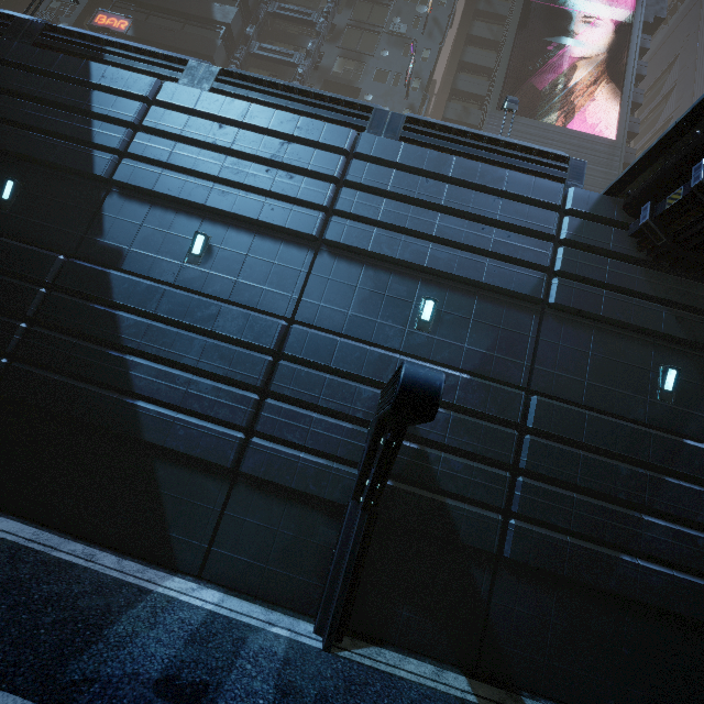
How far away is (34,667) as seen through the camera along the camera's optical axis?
169 inches

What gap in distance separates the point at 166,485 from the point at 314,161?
899 cm

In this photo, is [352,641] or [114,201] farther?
[114,201]

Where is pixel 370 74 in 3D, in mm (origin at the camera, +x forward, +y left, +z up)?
(26516, -1367, 20922)

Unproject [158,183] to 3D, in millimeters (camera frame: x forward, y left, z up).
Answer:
(9453, 5184, 4535)

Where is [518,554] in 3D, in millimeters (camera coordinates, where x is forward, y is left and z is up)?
(7430, -3517, -4284)

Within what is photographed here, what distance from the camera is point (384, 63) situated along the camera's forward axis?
2678cm

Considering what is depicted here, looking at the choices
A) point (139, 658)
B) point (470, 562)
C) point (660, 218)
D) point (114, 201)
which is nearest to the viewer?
point (139, 658)

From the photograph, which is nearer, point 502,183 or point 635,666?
point 635,666

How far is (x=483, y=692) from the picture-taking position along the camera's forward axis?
21.7 ft

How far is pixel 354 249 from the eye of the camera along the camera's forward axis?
9.12 metres

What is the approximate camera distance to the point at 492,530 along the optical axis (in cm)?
753

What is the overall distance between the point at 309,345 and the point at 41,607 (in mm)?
6267

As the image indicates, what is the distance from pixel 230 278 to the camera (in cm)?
905

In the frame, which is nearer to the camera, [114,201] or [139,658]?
[139,658]

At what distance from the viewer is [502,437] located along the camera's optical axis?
800 centimetres

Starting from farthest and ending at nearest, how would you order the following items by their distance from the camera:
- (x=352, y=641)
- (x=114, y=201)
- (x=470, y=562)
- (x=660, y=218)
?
(x=114, y=201) → (x=660, y=218) → (x=470, y=562) → (x=352, y=641)

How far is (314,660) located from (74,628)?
3.73 meters

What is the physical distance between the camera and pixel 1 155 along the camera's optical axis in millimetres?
9852

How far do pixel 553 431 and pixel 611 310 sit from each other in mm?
3463

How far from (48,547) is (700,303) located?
618 inches

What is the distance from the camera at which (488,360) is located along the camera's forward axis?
28.3 ft

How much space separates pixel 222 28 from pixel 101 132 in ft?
69.7
